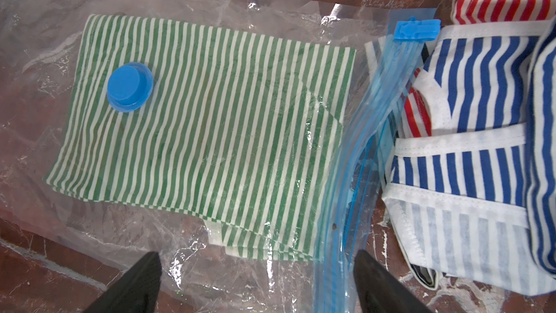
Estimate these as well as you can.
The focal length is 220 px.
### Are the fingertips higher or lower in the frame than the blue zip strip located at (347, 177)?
lower

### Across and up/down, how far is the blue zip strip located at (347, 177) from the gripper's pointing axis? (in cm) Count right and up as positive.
[8.5, -3.2]

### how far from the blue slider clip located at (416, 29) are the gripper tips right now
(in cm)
20.6

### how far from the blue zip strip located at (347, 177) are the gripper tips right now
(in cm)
13.5

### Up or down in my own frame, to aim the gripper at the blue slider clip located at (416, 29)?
up

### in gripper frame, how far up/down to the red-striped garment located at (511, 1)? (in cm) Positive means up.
10.2

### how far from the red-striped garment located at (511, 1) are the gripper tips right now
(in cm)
27.2

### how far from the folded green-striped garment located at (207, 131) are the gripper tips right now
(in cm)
15.3

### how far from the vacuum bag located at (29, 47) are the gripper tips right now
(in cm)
36.2

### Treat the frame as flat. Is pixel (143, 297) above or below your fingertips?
below

